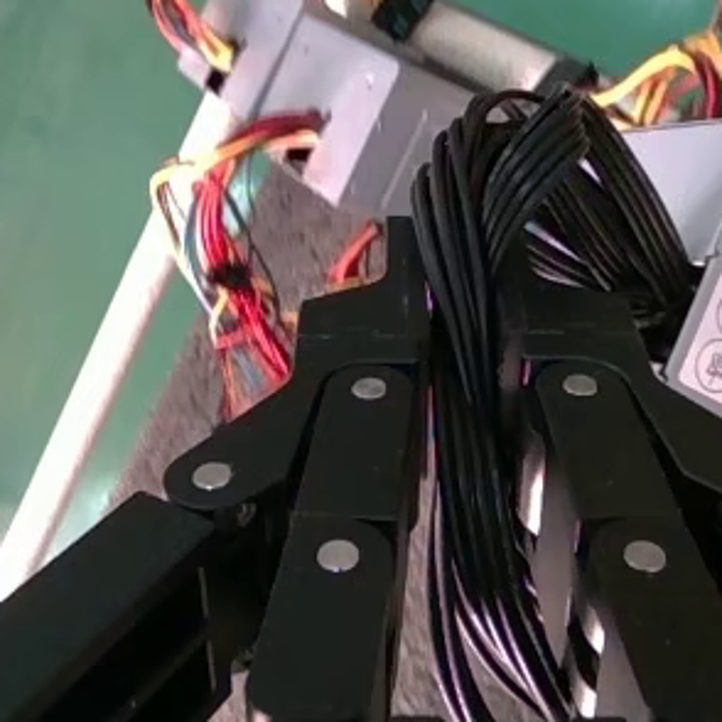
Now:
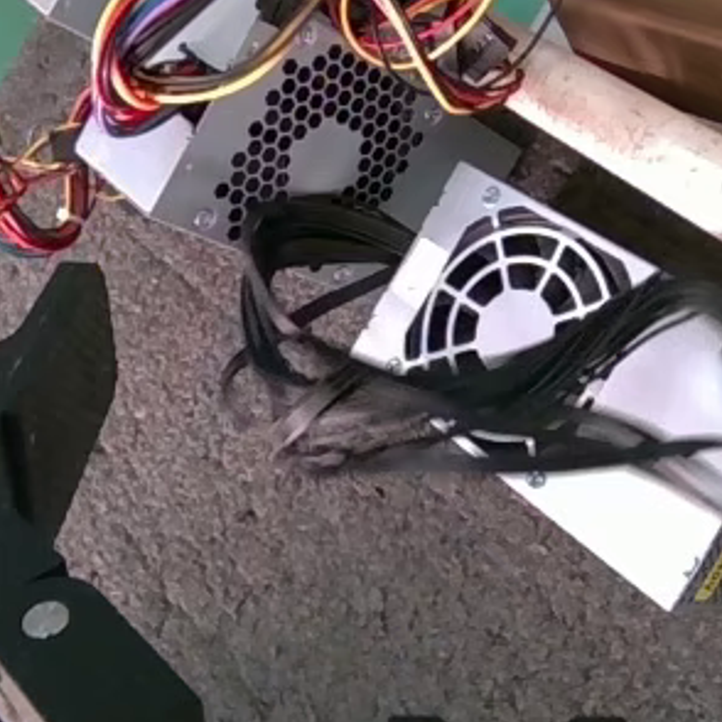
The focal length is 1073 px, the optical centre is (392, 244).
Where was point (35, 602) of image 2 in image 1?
on the gripper
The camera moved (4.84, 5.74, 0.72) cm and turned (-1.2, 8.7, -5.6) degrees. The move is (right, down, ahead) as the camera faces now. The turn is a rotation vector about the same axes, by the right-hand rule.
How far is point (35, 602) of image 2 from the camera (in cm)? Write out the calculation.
In image 1: it moves with the camera, so can't triangulate
Depth ≈ 8.7 cm
